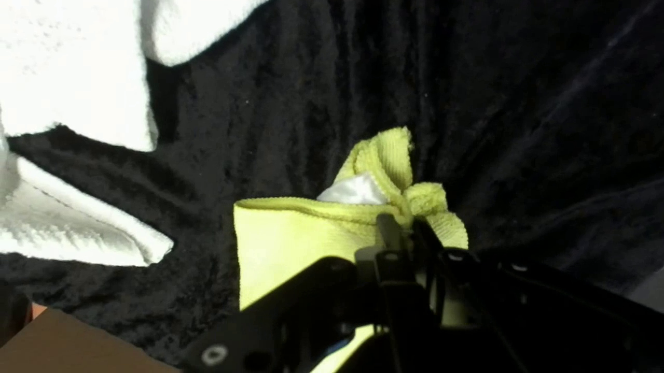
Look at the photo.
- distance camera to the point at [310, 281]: 11.1 centimetres
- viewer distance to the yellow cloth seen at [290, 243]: 19.0 centimetres
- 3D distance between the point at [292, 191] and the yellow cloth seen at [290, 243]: 3.2 centimetres
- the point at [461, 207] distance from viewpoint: 19.9 centimetres
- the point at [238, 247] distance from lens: 21.1 centimetres
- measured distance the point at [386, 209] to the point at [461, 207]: 5.1 centimetres
